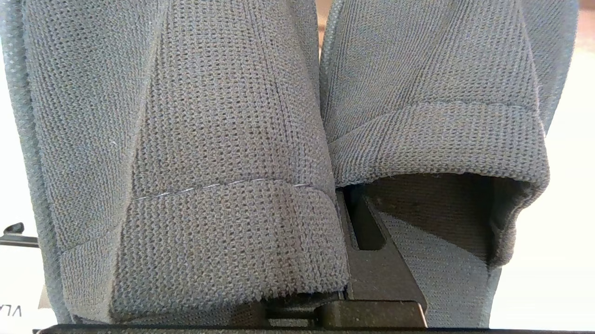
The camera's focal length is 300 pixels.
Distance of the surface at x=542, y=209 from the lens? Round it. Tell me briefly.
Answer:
Close to 64 centimetres.
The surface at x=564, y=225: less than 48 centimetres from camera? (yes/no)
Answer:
no
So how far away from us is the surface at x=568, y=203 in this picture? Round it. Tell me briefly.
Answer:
The camera is 64 centimetres from the surface at x=568, y=203.
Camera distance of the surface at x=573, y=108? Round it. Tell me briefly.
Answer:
Close to 68 centimetres.
